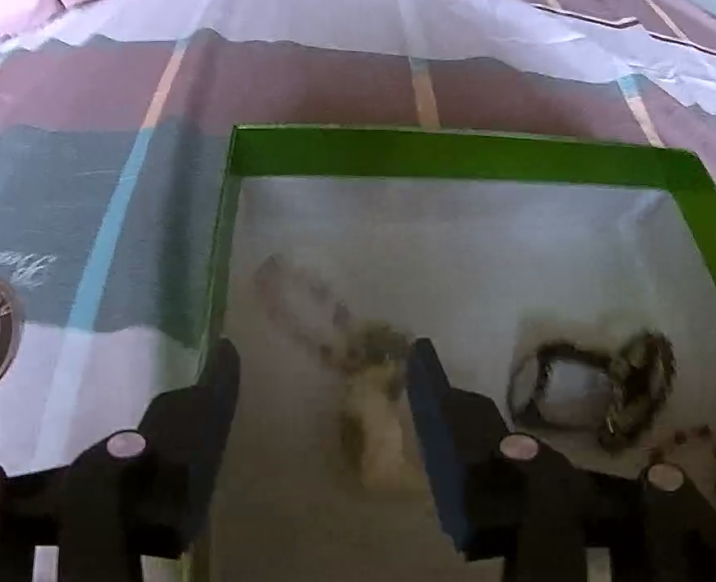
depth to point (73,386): 8.7 inches
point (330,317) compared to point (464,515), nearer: point (464,515)
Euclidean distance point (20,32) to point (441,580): 21.8 inches
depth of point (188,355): 9.3 inches
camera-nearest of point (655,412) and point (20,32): point (655,412)
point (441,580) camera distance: 7.7 inches
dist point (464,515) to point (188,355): 7.5 inches
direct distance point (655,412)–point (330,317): 7.4 inches
